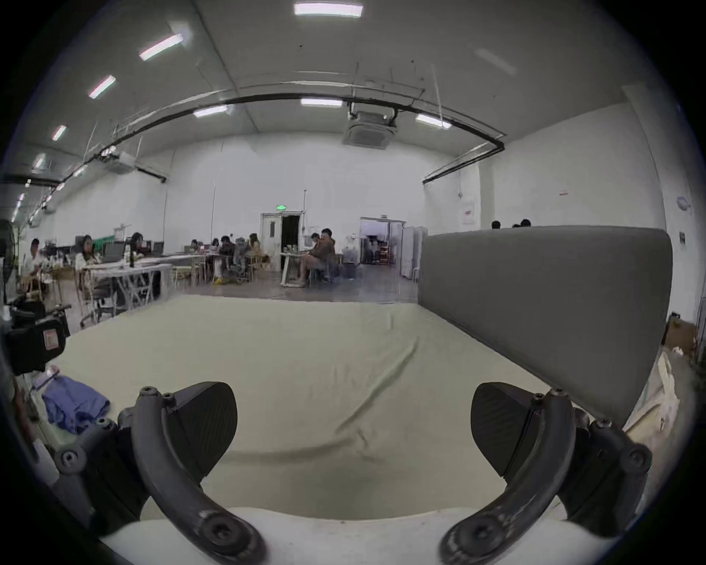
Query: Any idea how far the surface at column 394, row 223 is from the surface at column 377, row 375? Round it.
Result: roughly 7.7m
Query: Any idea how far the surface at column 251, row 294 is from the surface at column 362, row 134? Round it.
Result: roughly 3.9m
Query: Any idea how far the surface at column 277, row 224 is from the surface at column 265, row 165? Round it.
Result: roughly 2.3m
